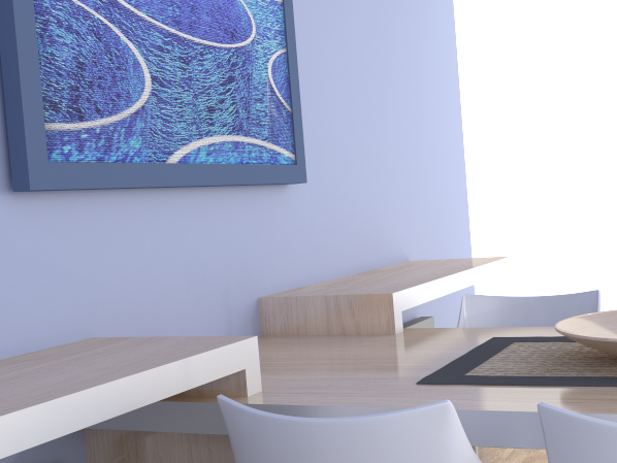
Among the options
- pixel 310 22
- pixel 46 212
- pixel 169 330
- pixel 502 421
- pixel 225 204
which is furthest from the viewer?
pixel 310 22

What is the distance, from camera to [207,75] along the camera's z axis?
2594 millimetres

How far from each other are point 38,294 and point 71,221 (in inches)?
7.9

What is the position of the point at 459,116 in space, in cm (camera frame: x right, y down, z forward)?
(79, -60, 476)

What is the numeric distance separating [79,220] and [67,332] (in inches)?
10.6

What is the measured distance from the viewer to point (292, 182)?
2985mm

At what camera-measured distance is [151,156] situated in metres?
2.35

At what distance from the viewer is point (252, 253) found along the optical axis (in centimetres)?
288

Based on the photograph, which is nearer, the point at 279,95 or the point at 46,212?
the point at 46,212

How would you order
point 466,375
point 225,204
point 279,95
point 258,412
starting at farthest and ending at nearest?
point 279,95 → point 225,204 → point 466,375 → point 258,412

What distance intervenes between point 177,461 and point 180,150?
837 mm

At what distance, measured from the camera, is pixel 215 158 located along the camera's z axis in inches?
102

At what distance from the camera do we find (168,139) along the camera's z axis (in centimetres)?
242

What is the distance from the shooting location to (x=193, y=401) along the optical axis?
6.42ft

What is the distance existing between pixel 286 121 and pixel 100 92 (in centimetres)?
89

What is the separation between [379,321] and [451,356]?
0.49 m

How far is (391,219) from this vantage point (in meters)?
3.88

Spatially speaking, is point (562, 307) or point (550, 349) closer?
point (550, 349)

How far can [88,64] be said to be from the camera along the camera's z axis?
7.09 feet

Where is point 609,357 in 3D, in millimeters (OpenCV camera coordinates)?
(680, 285, 2039)

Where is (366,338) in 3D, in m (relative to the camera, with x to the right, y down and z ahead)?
(0.17, 0.31, 2.65)

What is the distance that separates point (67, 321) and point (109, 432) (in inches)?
10.9
